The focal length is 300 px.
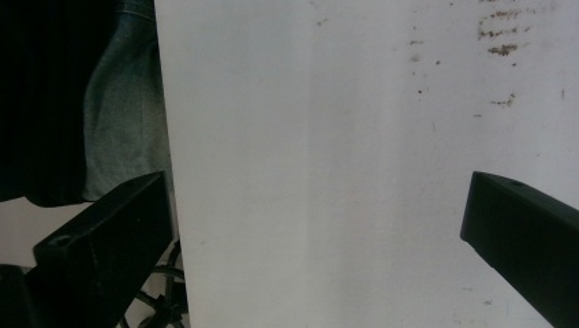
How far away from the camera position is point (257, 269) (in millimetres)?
235

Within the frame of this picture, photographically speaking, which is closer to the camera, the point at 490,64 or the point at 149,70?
the point at 490,64

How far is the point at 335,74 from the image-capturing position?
8.09 inches

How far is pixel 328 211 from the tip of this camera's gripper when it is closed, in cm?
11.4

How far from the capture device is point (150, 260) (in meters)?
0.08

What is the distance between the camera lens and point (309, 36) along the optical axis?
0.20 m

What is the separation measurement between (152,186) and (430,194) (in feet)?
0.61

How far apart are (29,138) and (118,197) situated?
11.74 inches

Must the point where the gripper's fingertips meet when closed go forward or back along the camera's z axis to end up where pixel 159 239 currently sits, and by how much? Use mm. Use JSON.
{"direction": "back", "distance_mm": 24}

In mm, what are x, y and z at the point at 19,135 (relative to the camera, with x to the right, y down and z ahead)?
(-258, -26, 282)

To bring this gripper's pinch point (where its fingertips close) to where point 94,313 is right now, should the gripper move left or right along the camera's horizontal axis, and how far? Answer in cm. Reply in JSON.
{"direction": "left", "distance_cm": 5.1}

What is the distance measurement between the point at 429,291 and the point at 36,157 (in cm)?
38.4

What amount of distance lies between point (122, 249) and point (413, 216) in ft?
0.63

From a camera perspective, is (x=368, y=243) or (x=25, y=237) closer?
(x=368, y=243)

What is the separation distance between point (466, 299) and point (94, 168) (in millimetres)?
376

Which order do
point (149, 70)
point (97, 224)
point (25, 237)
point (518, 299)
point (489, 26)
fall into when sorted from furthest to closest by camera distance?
point (25, 237) → point (149, 70) → point (518, 299) → point (489, 26) → point (97, 224)

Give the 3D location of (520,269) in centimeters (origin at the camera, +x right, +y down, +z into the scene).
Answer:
(5.8, 2.7, 7.4)

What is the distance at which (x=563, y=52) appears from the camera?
18.5cm

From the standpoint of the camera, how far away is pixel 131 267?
0.08 m

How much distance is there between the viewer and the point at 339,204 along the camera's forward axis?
0.22m

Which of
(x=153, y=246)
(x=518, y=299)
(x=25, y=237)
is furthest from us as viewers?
(x=25, y=237)

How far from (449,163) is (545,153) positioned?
0.06 metres

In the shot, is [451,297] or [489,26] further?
[451,297]

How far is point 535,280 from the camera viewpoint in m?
0.07

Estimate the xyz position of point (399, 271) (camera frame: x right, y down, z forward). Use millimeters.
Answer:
(82, 80, 220)

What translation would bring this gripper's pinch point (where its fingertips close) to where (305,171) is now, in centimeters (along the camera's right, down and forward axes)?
(0.3, -0.1, 10.6)

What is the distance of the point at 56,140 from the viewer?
30.1 centimetres
